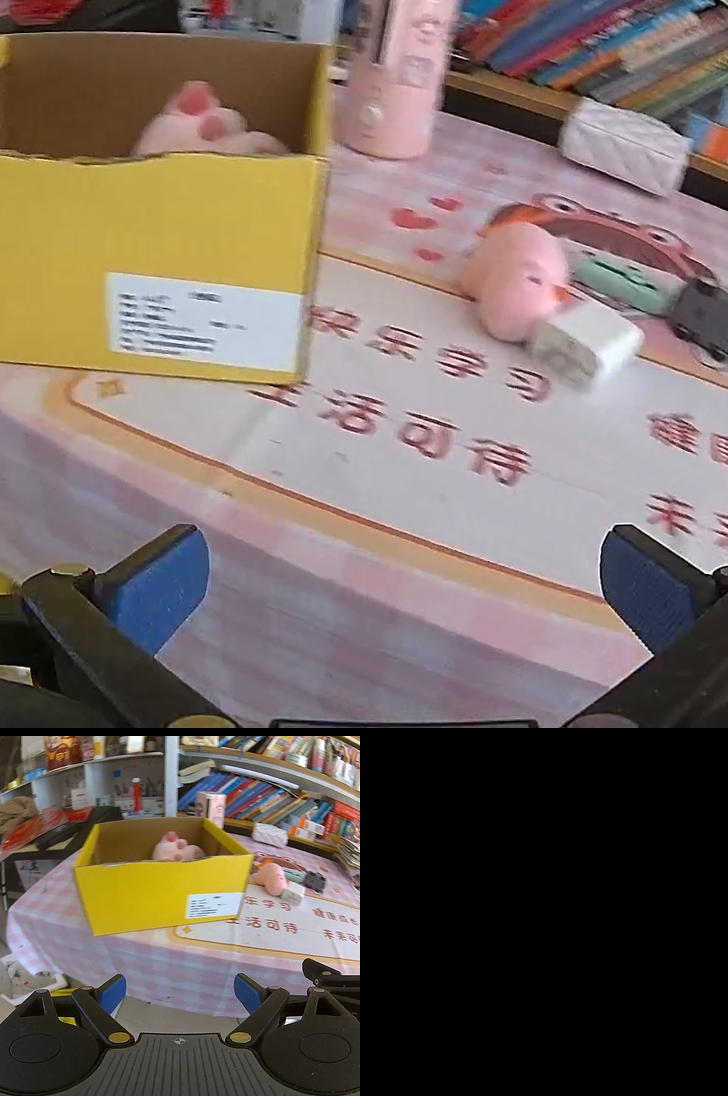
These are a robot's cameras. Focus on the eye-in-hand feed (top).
check: width of the white charger block located at 587,344 < 7 cm? Write 1 for yes and 0 for no. -> 1
Now find how far the peach oval soft toy located at 518,280 is from the white charger block located at 587,344. -> ~5.2 cm
